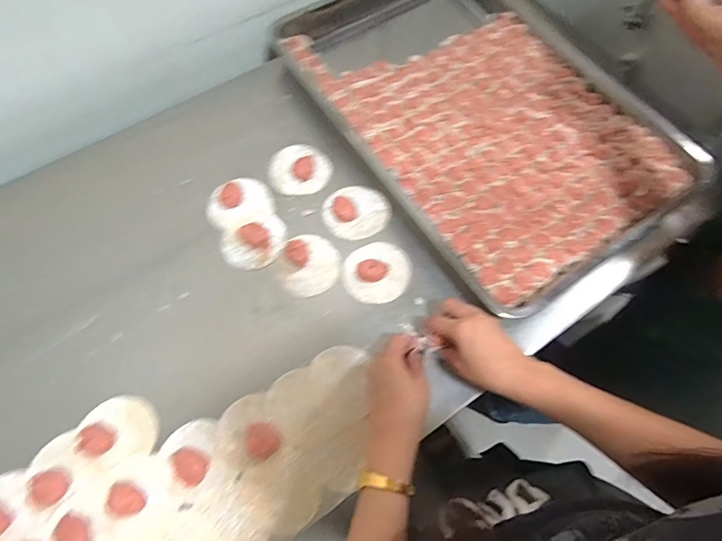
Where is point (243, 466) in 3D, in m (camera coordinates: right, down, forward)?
(-0.130, 0.218, 0.470)

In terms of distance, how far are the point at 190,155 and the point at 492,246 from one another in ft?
1.442

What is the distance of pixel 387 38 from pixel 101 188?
0.557 meters

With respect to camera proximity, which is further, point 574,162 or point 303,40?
point 303,40

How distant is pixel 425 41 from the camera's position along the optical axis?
0.779 metres

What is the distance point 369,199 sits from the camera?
1.974 ft

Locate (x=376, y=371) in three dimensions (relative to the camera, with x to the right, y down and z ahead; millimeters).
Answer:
(16, 107, 447)

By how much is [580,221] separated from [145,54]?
765 millimetres

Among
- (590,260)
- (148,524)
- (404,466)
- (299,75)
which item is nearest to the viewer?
(404,466)

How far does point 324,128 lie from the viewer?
0.643 meters

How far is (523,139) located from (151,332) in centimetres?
57.2

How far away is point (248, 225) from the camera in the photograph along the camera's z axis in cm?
57.7

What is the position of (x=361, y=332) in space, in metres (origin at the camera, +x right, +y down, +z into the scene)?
(0.000, 0.080, 0.544)

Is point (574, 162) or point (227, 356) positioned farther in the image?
point (574, 162)

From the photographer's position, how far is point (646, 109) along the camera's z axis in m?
0.614

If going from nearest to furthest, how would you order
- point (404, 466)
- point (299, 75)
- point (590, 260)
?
point (404, 466), point (590, 260), point (299, 75)

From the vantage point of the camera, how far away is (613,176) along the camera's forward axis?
596 millimetres

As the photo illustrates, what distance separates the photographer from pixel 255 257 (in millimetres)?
560

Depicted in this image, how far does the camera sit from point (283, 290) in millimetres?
551

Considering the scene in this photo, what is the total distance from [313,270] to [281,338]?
0.321ft

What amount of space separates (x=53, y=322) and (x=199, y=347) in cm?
19.1

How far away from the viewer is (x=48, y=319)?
0.542m
